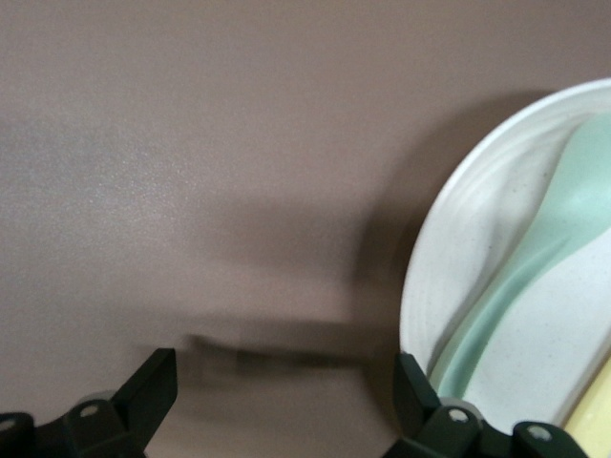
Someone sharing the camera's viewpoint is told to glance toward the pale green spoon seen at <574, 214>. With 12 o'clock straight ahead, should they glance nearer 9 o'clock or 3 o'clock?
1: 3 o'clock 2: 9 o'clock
1
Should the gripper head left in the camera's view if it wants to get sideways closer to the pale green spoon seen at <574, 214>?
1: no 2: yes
1
